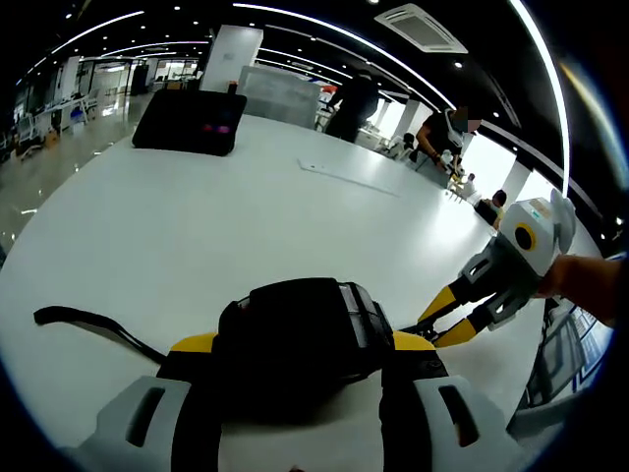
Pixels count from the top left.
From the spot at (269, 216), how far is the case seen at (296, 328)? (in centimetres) Around 21.1 centimetres.
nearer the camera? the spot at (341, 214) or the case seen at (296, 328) The case seen at (296, 328).
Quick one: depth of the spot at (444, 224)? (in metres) Around 0.552 metres.
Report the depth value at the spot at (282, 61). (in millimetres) Around 4387 millimetres.
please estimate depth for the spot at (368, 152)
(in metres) Around 1.021 metres.
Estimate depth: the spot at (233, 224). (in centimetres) Around 23.2 centimetres.
